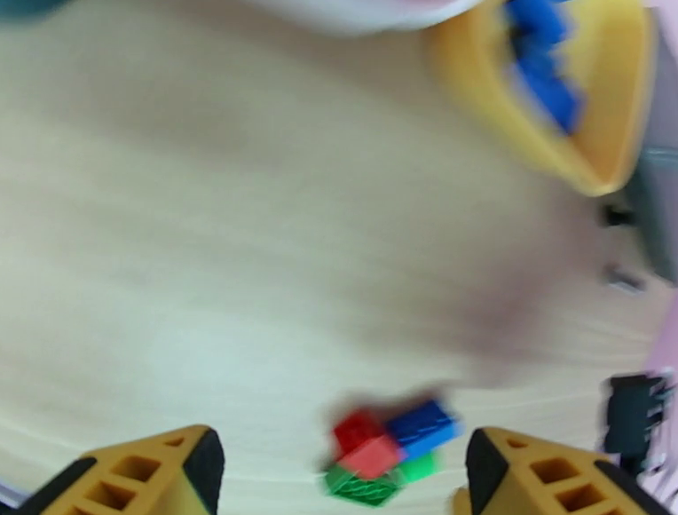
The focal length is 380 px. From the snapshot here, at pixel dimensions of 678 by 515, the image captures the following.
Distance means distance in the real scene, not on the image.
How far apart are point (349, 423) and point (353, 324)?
0.251 ft

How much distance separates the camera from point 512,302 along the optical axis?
275 millimetres

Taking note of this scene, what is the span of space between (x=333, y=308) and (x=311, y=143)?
96 millimetres

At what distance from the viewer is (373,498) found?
257mm

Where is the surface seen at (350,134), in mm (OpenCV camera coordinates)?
(6, -67, 197)

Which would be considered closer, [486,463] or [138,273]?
[486,463]

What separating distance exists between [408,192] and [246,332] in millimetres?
126

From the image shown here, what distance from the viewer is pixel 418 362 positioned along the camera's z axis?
25.7 cm

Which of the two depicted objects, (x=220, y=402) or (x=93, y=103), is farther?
(x=220, y=402)

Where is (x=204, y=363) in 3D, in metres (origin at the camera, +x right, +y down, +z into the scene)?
(-0.080, 0.062, 0.204)

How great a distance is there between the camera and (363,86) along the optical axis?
19.1 cm

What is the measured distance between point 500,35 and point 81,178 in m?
0.276

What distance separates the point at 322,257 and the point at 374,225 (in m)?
0.036

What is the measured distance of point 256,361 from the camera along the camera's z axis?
0.215m

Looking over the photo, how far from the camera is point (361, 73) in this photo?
189 mm

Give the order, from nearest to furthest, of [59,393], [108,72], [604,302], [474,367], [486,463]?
[486,463], [108,72], [59,393], [474,367], [604,302]

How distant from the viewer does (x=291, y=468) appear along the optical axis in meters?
0.248

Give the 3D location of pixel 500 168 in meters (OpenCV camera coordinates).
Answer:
(0.112, -0.062, 0.236)

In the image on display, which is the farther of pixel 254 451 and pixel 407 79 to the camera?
pixel 254 451

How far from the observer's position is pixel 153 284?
0.183 m

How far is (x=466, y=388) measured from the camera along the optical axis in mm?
284

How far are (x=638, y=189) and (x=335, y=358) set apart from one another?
30.6 cm

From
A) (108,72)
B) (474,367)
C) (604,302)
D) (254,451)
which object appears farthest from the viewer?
(604,302)
